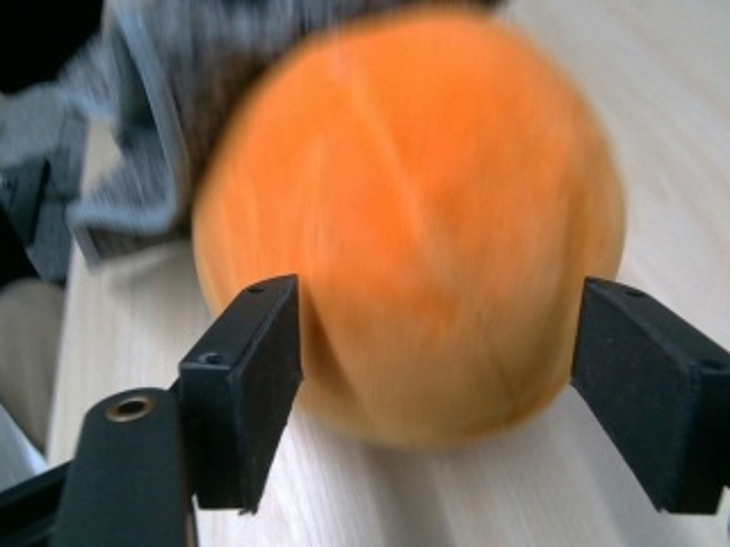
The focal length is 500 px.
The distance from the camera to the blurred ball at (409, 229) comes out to 9.5 centimetres.
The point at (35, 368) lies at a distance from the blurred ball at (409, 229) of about 27.6 centimetres.
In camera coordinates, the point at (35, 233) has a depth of 120.6 centimetres.
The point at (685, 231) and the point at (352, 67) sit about 16.6 centimetres from each other.
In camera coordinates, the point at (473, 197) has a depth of 9.6 centimetres.
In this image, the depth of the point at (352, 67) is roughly 10.8 centimetres.
